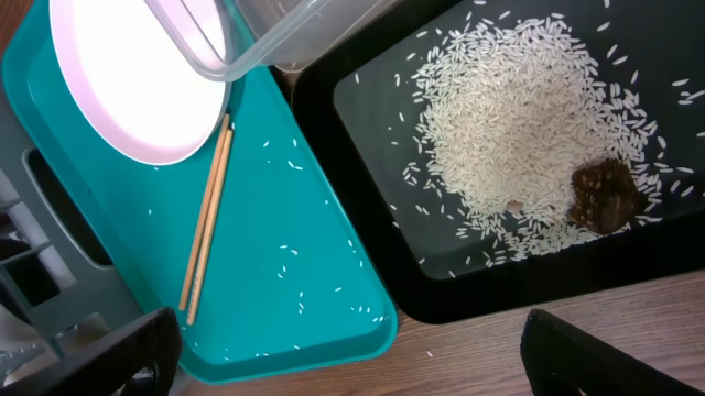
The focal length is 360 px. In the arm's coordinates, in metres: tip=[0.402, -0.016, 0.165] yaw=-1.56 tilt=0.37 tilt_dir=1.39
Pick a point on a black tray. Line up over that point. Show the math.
Black tray: pixel (642, 254)
Going straight down, the gripper lands at: (439, 167)
Offset right in the image ≈ 0.123 m
Offset up in the image ≈ -0.037 m
Image right, in the arm's axes = (cos(yaw), sin(yaw)) = (cos(-1.56), sin(-1.56)) = (0.011, -1.000)
Image up, in the arm's axes = (-sin(yaw), cos(yaw)) = (1.000, 0.011)
Move = offset right × image right + offset up × image up = 0.123 × (0.011, -1.000) + (-0.037) × (1.000, 0.011) = (-0.036, -0.123) m
Target = tip + move = (0.402, -0.016) + (-0.036, -0.123) = (0.366, -0.139) m
Distance to move = √((-0.036)² + (-0.123)²) = 0.128 m
Already lined up (within 0.02 m)? 0.128 ≥ 0.02, so no
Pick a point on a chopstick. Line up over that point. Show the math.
Chopstick: pixel (226, 117)
Going straight down, the gripper lands at: (439, 167)
Offset right in the image ≈ -0.172 m
Offset up in the image ≈ 0.025 m
Image right, in the arm's axes = (cos(yaw), sin(yaw)) = (cos(-1.56), sin(-1.56)) = (0.011, -1.000)
Image up, in the arm's axes = (-sin(yaw), cos(yaw)) = (1.000, 0.011)
Move = offset right × image right + offset up × image up = -0.172 × (0.011, -1.000) + 0.025 × (1.000, 0.011) = (0.023, 0.172) m
Target = tip + move = (0.402, -0.016) + (0.023, 0.172) = (0.425, 0.156) m
Distance to move = √(0.023² + 0.172²) = 0.174 m
Already lined up (within 0.02 m)? 0.174 ≥ 0.02, so no
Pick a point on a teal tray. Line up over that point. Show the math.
Teal tray: pixel (138, 199)
Going straight down, the gripper lands at: (439, 167)
Offset right in the image ≈ -0.302 m
Offset up in the image ≈ -0.068 m
Image right, in the arm's axes = (cos(yaw), sin(yaw)) = (cos(-1.56), sin(-1.56)) = (0.011, -1.000)
Image up, in the arm's axes = (-sin(yaw), cos(yaw)) = (1.000, 0.011)
Move = offset right × image right + offset up × image up = -0.302 × (0.011, -1.000) + (-0.068) × (1.000, 0.011) = (-0.071, 0.301) m
Target = tip + move = (0.402, -0.016) + (-0.071, 0.301) = (0.331, 0.285) m
Distance to move = √((-0.071)² + 0.301²) = 0.309 m
Already lined up (within 0.02 m)? 0.309 ≥ 0.02, so no
